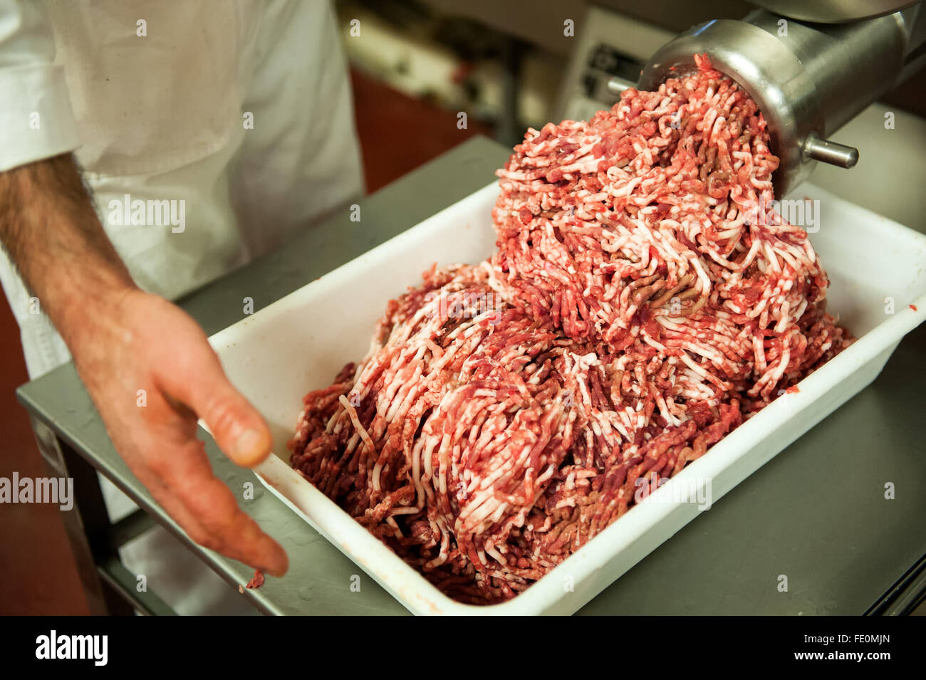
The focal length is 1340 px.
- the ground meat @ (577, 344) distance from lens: 88.7 centimetres
